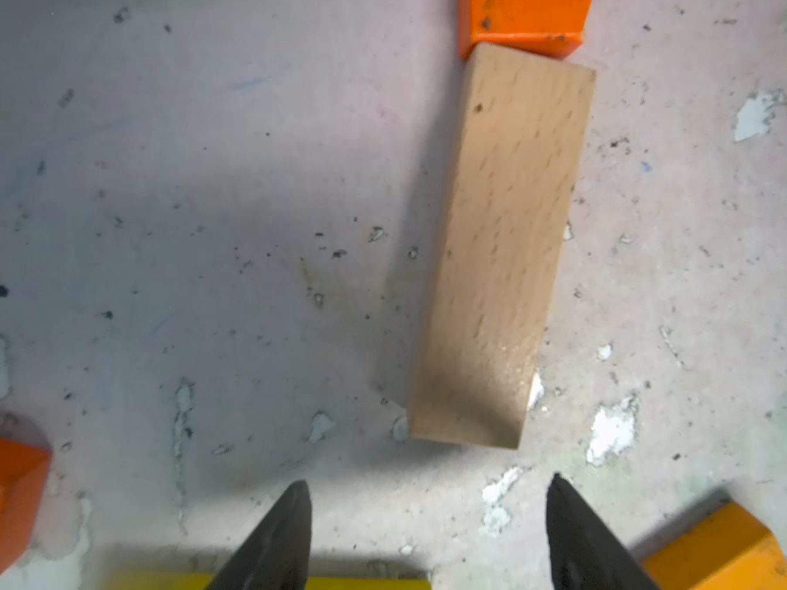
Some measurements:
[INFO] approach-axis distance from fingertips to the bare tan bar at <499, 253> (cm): 2.1
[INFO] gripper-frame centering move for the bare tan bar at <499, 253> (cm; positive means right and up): (1.7, 4.8)
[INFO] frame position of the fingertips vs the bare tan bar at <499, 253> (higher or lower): lower
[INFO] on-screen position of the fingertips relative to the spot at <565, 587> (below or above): above
